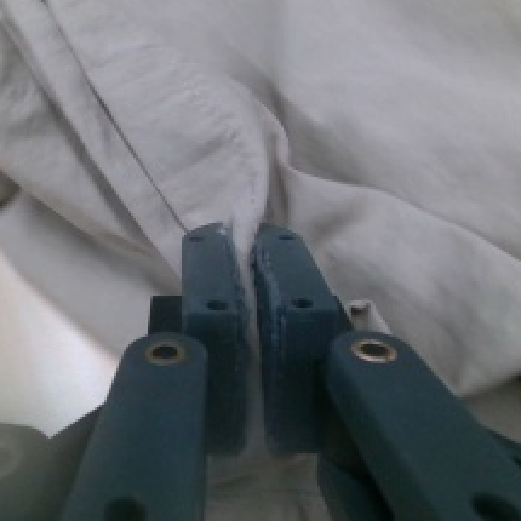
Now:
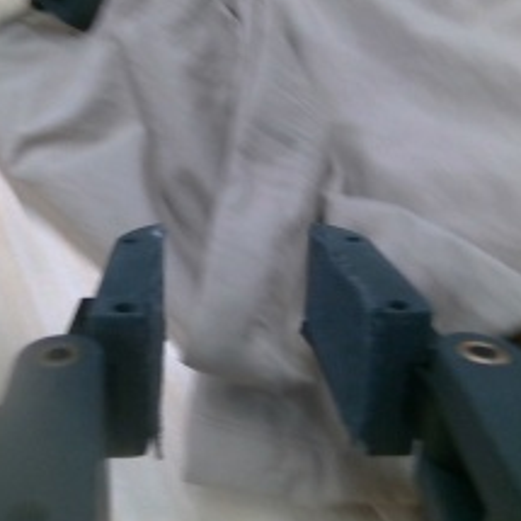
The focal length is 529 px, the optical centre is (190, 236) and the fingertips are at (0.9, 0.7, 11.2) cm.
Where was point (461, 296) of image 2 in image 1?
[479, 308]
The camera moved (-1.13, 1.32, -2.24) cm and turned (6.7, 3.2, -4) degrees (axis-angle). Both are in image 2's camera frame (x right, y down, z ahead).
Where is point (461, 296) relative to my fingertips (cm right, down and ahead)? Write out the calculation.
Same point in image 1: (479, 308)
Lens distortion: small
Without the rotation = (479, 308) rotated by (-6.7, -3.2, 4) degrees = (441, 388)
Parallax in y = 388 - 296 = 92 px
Pixels from centre = 388 - 236 = 152 px
Depth = (focal length · move down - pixels from centre · move ahead) / parallax = (529 · 1.32 - 152 · (-2.24)) / 92 = (698.28 - (-340.48)) / 92 = 1038.76 / 92 = 11.3 cm
Right of the camera = (x - centre x) · depth / focal length = (461 - 190) · 11.3 / 529 = 5.8 cm
Down from the camera = (y - centre y) · depth / focal length = (296 - 236) · 11.3 / 529 = 1.3 cm
Offset = (right, down, depth) - fingertips = (5.8, 1.3, 11.3) - (0.9, 0.7, 11.2) = (4.9, 0.6, 0.1) cm
Would closing now pinch that exact spot? maybe
